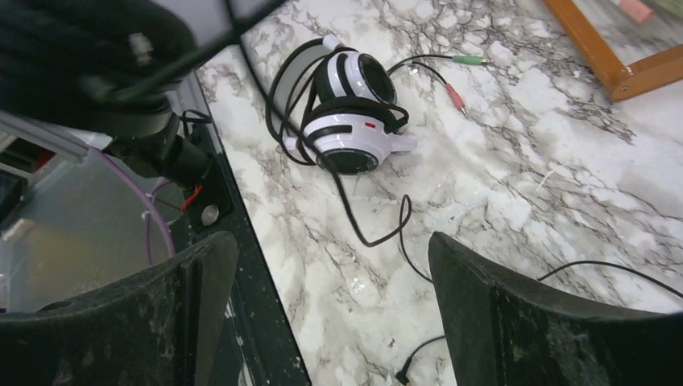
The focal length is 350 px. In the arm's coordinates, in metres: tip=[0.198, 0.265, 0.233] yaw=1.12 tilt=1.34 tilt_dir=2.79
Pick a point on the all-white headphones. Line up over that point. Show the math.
All-white headphones: at (352, 125)
Going straight down, the gripper lands at: (429, 307)
Error right in the image ≈ -0.038 m
Error up in the image ≈ 0.158 m
Image right, in the arm's axes = (cos(yaw), sin(yaw)) = (cos(1.12), sin(1.12)) = (0.436, 0.900)
Image up, in the arm's axes = (-sin(yaw), cos(yaw)) = (-0.900, 0.436)
Move = error right · image right + error up · image up = -0.038 · (0.436, 0.900) + 0.158 · (-0.900, 0.436) = (-0.159, 0.035) m
New position = tip + move = (0.198, 0.265) + (-0.159, 0.035) = (0.039, 0.300) m
Length of the move = √((-0.159)² + 0.035²) = 0.163 m
Already lined up (within 0.02 m)? 0.163 ≥ 0.02, so no
